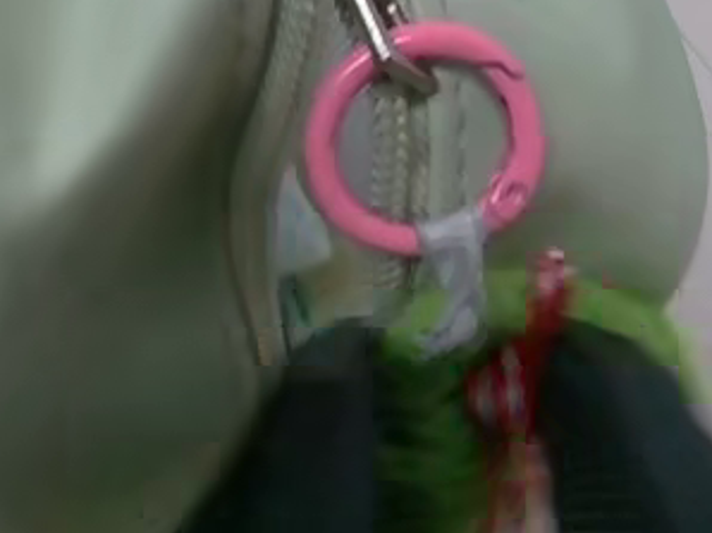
Find the real distance, not the image one, between the green plush keychain at pixel [436, 440] and the spot at [510, 39]. I need it in cm. Round it.
5 cm

In terms of distance from the camera, does the spot at [677, 472] exceed the spot at [287, 158]? (Y/N)
N

How far from the camera would you say the spot at [629, 201] is? I need it in cm. Round it.
11 cm

What's the camera depth reading for the green plush keychain at pixel [436, 440]? I need it in cm. Round it.
10 cm

